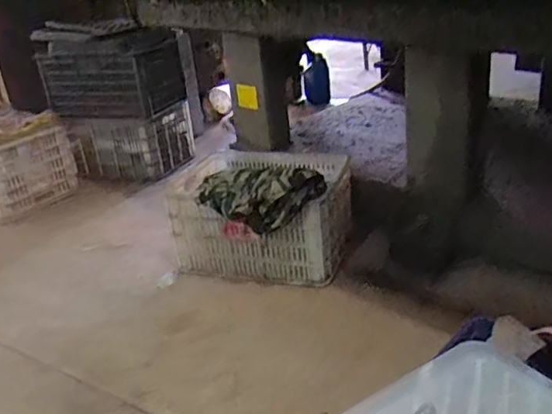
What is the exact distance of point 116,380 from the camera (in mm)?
1275

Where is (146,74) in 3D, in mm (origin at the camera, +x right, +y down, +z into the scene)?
(-519, -533, 2363)

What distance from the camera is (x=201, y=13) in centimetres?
168.0

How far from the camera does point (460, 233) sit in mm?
1533

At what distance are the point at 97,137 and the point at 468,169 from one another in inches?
63.22

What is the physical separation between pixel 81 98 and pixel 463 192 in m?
1.65

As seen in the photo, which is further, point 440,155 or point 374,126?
point 374,126

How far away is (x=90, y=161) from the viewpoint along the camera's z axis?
2.48 m

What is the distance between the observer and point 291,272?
1.54 m

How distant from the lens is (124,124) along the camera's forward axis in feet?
7.96

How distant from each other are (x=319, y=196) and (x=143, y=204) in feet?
3.10

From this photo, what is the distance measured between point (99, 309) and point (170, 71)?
1335mm

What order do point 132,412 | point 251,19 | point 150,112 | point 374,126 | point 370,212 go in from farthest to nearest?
point 150,112 > point 374,126 > point 370,212 > point 251,19 > point 132,412

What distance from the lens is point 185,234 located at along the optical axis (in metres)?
1.67

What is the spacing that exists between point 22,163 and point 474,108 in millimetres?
1611

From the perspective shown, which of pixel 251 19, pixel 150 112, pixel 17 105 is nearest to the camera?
pixel 251 19

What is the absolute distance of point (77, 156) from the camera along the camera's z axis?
2477 millimetres

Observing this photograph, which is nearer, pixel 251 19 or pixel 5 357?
pixel 5 357

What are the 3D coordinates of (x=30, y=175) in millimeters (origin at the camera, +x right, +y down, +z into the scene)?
(-900, -115, 2191)

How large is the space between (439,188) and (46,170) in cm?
148.3

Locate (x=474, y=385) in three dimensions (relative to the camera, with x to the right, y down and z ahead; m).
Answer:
(0.202, 0.181, 0.579)

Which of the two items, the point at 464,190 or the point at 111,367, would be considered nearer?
the point at 111,367

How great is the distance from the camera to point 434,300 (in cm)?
146.4
